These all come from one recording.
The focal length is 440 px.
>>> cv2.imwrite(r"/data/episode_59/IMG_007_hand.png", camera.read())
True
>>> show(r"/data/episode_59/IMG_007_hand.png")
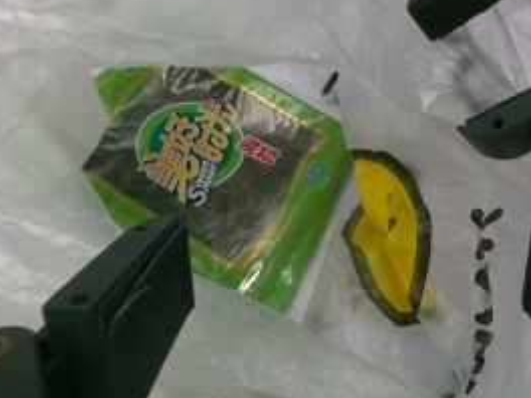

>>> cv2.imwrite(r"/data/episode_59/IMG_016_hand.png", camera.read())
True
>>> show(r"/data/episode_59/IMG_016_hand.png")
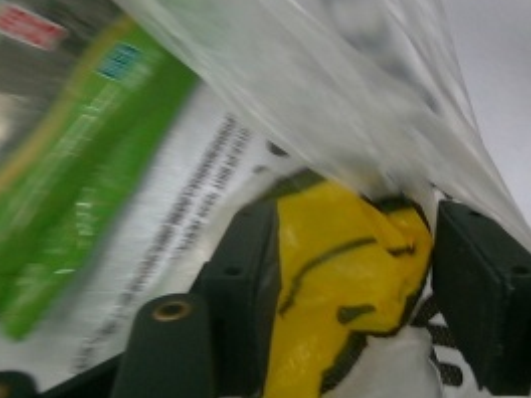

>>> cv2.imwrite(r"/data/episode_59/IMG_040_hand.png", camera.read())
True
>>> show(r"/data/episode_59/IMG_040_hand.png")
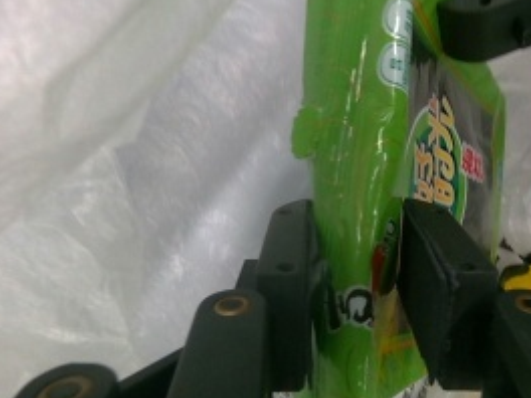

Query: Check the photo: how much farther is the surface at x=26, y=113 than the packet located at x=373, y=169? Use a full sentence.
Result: From the viewpoint, the surface at x=26, y=113 is farther than the packet located at x=373, y=169 by approximately 5.1 cm.
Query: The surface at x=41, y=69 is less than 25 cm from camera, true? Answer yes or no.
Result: yes
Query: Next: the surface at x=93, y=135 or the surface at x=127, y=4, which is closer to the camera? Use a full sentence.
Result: In the comparison between the surface at x=93, y=135 and the surface at x=127, y=4, the closer to the camera is the surface at x=93, y=135.
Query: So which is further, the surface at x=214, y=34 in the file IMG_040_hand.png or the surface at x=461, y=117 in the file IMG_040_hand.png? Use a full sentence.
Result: Between the surface at x=214, y=34 in the file IMG_040_hand.png and the surface at x=461, y=117 in the file IMG_040_hand.png, the one lying at greater depth is the surface at x=214, y=34 in the file IMG_040_hand.png.
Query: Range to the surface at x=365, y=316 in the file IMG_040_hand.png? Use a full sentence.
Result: The distance from the camera to the surface at x=365, y=316 in the file IMG_040_hand.png is 8.4 cm.
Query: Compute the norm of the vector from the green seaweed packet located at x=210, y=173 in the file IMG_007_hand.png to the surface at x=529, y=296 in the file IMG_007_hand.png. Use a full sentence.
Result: The 3D distance between the green seaweed packet located at x=210, y=173 in the file IMG_007_hand.png and the surface at x=529, y=296 in the file IMG_007_hand.png comes to 15.1 cm.
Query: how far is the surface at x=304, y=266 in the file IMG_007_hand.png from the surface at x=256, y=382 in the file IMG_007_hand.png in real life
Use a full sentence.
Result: Between the surface at x=256, y=382 in the file IMG_007_hand.png and the surface at x=304, y=266 in the file IMG_007_hand.png, the distance is 5.5 cm.
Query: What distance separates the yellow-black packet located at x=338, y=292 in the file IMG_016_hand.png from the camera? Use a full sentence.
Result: From where the picture was taken, the yellow-black packet located at x=338, y=292 in the file IMG_016_hand.png is about 10.1 cm away.
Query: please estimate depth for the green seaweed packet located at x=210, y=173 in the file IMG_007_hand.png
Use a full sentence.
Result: The green seaweed packet located at x=210, y=173 in the file IMG_007_hand.png appears at a camera distance of 20.9 cm.
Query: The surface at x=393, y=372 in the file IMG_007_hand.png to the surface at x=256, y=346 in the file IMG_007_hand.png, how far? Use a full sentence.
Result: The surface at x=393, y=372 in the file IMG_007_hand.png and the surface at x=256, y=346 in the file IMG_007_hand.png sit about 6.2 cm from each other.
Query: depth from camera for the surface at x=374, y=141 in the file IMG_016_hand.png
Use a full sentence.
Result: As far as I can tell, the surface at x=374, y=141 in the file IMG_016_hand.png is 12.7 cm from the camera.
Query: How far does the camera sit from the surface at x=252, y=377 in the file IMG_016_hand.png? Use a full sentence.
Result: The surface at x=252, y=377 in the file IMG_016_hand.png lies at roughly 7.5 cm from the camera.
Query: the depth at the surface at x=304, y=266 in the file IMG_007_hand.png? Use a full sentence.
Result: Along the camera's viewing axis, the surface at x=304, y=266 in the file IMG_007_hand.png is 20.4 cm out.
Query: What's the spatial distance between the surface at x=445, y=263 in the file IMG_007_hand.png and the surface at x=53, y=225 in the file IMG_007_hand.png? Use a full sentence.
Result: The surface at x=445, y=263 in the file IMG_007_hand.png and the surface at x=53, y=225 in the file IMG_007_hand.png are 17.4 cm apart.
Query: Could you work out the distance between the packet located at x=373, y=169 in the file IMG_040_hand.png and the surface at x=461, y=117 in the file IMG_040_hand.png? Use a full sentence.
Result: From the packet located at x=373, y=169 in the file IMG_040_hand.png to the surface at x=461, y=117 in the file IMG_040_hand.png it is 5.7 cm.
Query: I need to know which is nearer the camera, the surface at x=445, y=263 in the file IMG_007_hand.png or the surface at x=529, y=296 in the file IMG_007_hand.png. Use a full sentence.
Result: Between the surface at x=529, y=296 in the file IMG_007_hand.png and the surface at x=445, y=263 in the file IMG_007_hand.png, the nearer to the camera turns out to be the surface at x=529, y=296 in the file IMG_007_hand.png.
